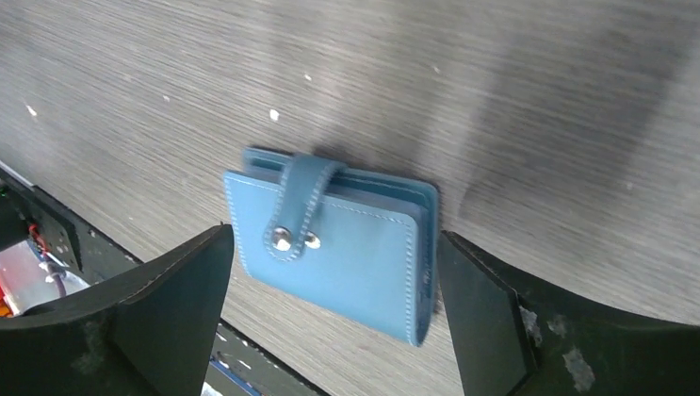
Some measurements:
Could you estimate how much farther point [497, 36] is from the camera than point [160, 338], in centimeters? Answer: 3.5 cm.
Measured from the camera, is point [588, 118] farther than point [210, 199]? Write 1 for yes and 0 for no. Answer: 0
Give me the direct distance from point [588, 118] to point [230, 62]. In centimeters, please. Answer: 15.0 cm.
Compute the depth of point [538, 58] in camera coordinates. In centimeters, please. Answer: 12.3 cm.
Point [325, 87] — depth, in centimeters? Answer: 16.8 cm.
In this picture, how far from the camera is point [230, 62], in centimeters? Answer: 18.9 cm.
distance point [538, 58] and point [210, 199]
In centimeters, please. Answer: 19.6 cm.
